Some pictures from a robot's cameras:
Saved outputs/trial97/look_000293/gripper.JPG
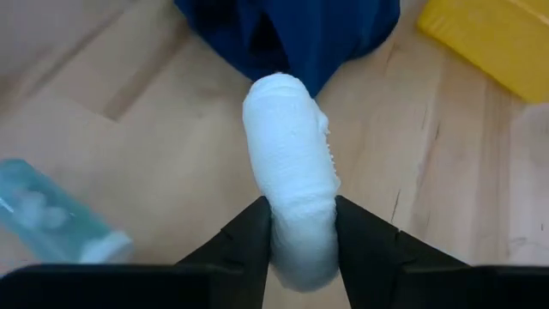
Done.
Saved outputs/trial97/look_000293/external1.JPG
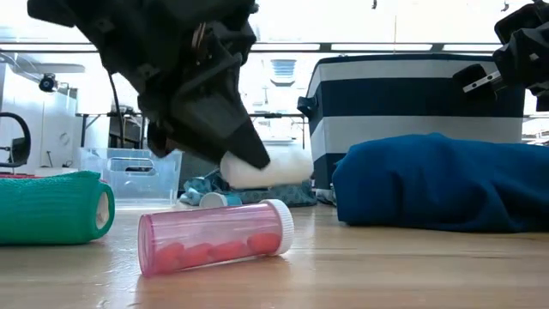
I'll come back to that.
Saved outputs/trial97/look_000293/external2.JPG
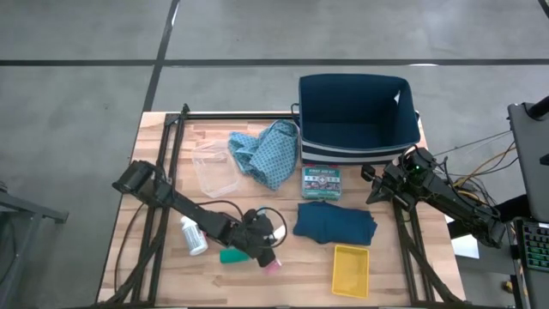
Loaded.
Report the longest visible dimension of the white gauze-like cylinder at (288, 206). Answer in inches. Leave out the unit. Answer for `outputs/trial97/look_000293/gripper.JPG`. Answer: 3.2
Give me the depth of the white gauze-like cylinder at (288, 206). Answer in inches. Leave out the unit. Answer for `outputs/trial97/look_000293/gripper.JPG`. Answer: 3.8
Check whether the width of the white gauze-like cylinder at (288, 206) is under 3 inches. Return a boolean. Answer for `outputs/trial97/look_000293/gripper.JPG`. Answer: true
